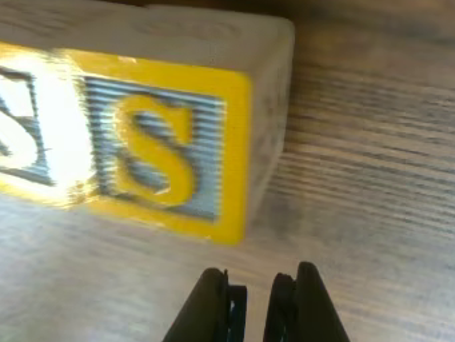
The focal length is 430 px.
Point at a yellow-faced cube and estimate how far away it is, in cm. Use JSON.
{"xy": [186, 67], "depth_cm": 5.8}
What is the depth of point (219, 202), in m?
0.07
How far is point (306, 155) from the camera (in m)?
0.09
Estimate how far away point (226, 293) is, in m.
0.08
